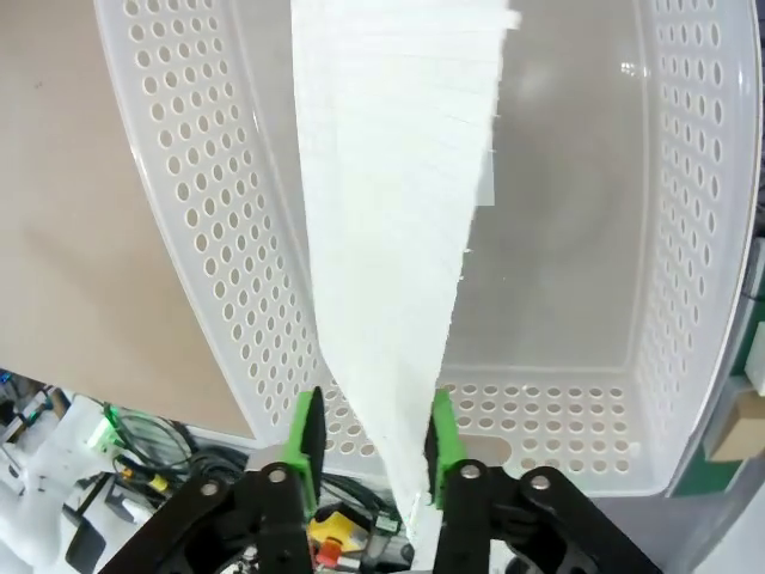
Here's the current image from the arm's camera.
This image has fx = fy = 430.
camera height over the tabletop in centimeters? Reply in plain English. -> The camera is at 19.2 centimeters.
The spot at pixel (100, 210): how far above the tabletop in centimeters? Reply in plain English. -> It's 0.0 centimeters up.
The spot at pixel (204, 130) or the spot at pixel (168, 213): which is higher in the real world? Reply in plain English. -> The spot at pixel (168, 213) is higher.
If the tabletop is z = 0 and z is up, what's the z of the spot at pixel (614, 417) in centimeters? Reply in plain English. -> Its height is 3.0 centimeters.
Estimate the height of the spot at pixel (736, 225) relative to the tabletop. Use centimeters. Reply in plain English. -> Its height is 7.1 centimeters.
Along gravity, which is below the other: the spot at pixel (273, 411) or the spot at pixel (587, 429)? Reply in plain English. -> The spot at pixel (587, 429) is lower.
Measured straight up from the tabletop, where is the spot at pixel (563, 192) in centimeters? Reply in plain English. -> It's 0.0 centimeters up.
